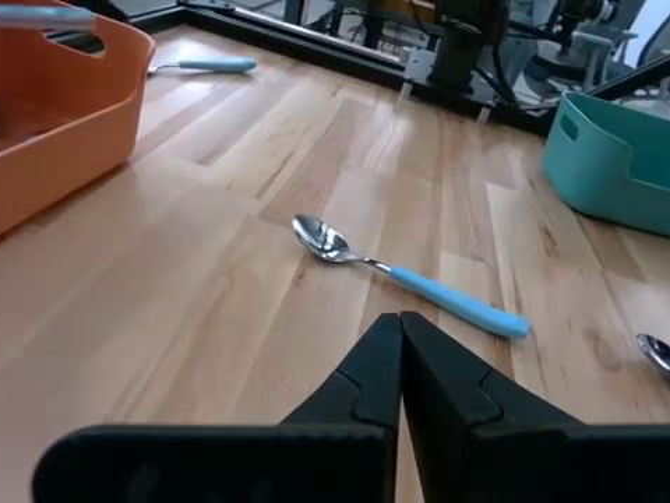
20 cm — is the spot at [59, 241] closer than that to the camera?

no

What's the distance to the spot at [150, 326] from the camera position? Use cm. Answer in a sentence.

In this image, the depth of the spot at [150, 326] is roughly 21.4 cm.

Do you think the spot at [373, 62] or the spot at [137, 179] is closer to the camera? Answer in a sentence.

Of the spot at [373, 62] and the spot at [137, 179], the camera is closer to the spot at [137, 179].

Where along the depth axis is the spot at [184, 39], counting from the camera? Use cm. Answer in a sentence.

In camera coordinates, the spot at [184, 39] has a depth of 56.2 cm.

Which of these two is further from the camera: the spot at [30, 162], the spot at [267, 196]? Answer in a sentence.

Of the spot at [30, 162] and the spot at [267, 196], the one farther from the camera is the spot at [267, 196].

